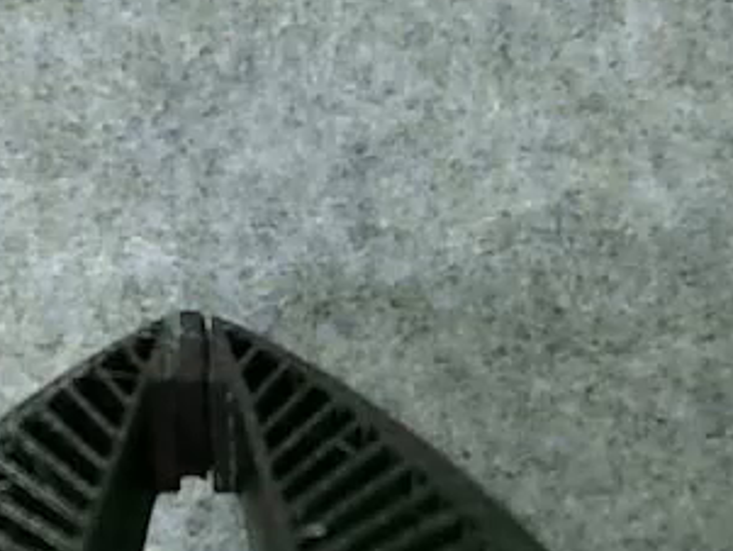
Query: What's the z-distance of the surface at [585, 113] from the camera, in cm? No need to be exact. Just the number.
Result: 11
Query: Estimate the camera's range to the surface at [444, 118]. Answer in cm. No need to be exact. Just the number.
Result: 11
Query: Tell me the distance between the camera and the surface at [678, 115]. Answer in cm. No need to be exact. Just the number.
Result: 11
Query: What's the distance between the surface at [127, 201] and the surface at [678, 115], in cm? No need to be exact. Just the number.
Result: 6
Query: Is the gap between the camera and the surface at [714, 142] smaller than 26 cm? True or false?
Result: true
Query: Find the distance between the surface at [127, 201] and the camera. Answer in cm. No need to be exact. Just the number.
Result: 11
